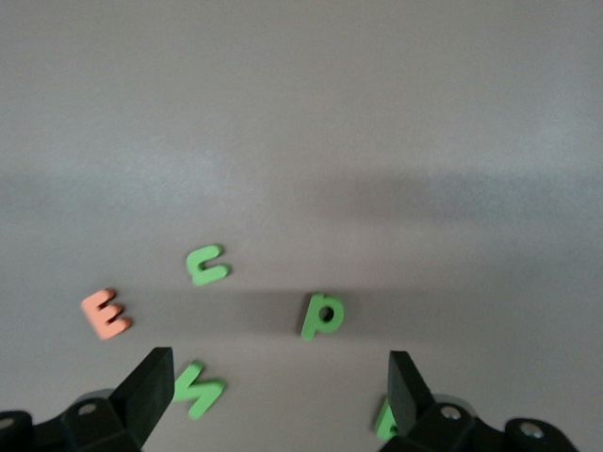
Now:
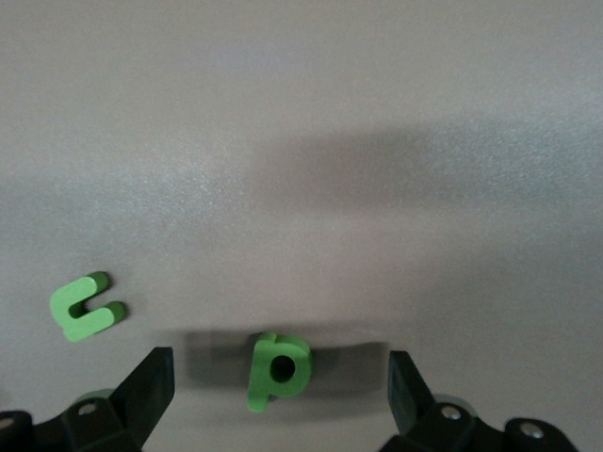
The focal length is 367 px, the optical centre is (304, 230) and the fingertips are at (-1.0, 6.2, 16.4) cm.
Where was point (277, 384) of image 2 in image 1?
[322, 324]
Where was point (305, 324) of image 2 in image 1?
[342, 289]
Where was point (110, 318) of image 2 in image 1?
[223, 273]
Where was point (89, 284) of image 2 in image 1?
[214, 251]
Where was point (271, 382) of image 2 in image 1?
[318, 322]
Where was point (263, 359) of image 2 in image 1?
[315, 307]
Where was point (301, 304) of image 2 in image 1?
[341, 277]
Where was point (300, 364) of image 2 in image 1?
[338, 313]
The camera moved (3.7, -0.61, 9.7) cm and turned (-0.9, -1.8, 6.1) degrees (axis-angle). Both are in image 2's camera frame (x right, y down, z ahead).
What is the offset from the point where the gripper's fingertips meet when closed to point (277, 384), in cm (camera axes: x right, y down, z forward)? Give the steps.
Match in image 1: (322, 324)
Lens distortion: small
Corrected for the turn = (322, 324) rotated by (0.9, 1.8, -6.1) degrees = (343, 315)
Disparity in y = 315 - 384 = -69 px
Pixels from centre = 315 - 230 = 85 px
Depth = (focal length * move down - pixels from centre * move ahead) / disparity = (367 * (-0.61) - 85 * 9.7) / (-69) = (-223.87 - 824.5) / (-69) = -1048.37 / (-69) = 15.2 cm
Right of the camera = (x - centre x) * depth / focal length = (277 - 304) * 15.2 / 367 = -1.1 cm
Down from the camera = (y - centre y) * depth / focal length = (384 - 230) * 15.2 / 367 = 6.4 cm
From the fingertips = (right, down, depth) - fingertips = (-1.1, 6.4, 15.2) - (-1.0, 6.2, 16.4) = (-0.1, 0.2, -1.2) cm
Between the fingers? yes
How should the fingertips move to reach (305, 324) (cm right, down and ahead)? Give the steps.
Match in image 1: (342, 289)
Lens distortion: small
Corrected for the turn = (342, 289) rotated by (0.9, 1.8, -6.1) degrees = (359, 278)
Disparity in x = 359 - 305 = 54 px
Pixels from centre = 359 - 304 = 55 px
Depth = (focal length * move right - pixels from centre * move ahead) / disparity = (367 * 3.7 - 55 * 9.7) / 54 = (1357.9 - 533.5) / 54 = 824.4 / 54 = 15.3 cm
Right of the camera = (x - centre x) * depth / focal length = (305 - 304) * 15.3 / 367 = 0.0 cm
Down from the camera = (y - centre y) * depth / focal length = (324 - 230) * 15.3 / 367 = 3.9 cm
From the fingertips = (right, down, depth) - fingertips = (0.0, 3.9, 15.3) - (-1.0, 6.2, 16.4) = (1.0, -2.3, -1.1) cm
Between the fingers? no
